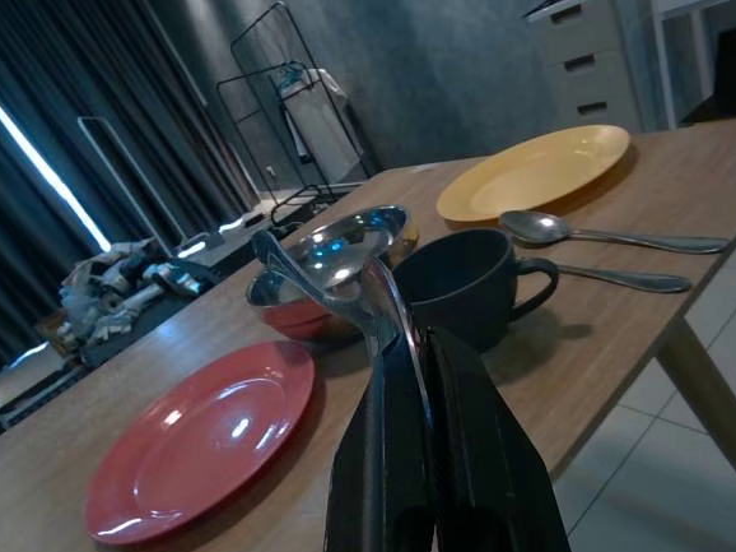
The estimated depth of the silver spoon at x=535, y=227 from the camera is 467 mm.
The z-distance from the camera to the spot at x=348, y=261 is 501 mm.
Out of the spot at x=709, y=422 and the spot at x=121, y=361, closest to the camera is the spot at x=709, y=422.
